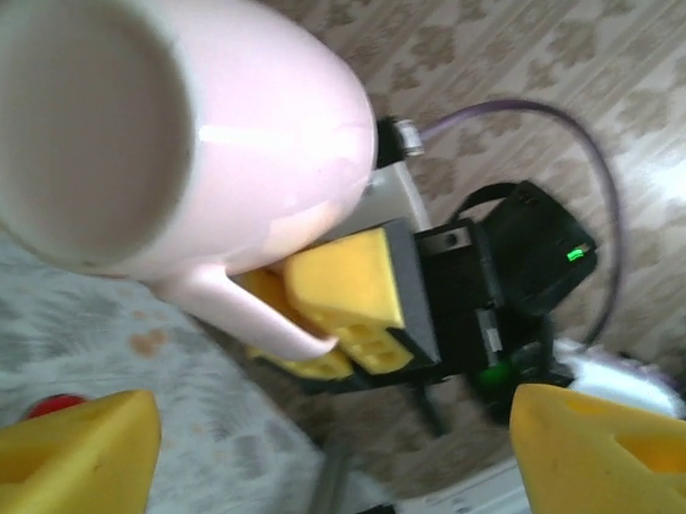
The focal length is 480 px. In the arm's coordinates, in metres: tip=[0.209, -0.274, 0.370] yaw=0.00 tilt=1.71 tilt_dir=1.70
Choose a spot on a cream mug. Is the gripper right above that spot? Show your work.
Cream mug: pixel (163, 137)
Going straight down, the gripper lands: below the image
Offset right in the image ≈ -0.057 m
Offset up in the image ≈ 0.003 m
Image right, in the arm's axes = (cos(yaw), sin(yaw)) = (cos(0.00), sin(0.00)) = (1.000, 0.000)
Image up, in the arm's axes = (-sin(yaw), cos(yaw)) = (0.000, 1.000)
Move = offset right × image right + offset up × image up = -0.057 × (1.000, 0.000) + 0.003 × (0.000, 1.000) = (-0.057, 0.003) m
Target = tip + move = (0.209, -0.274) + (-0.057, 0.003) = (0.152, -0.271) m
Length of the move = √((-0.057)² + 0.003²) = 0.057 m
Lined up (within 0.02 m)? 0.057 ≥ 0.02, so no
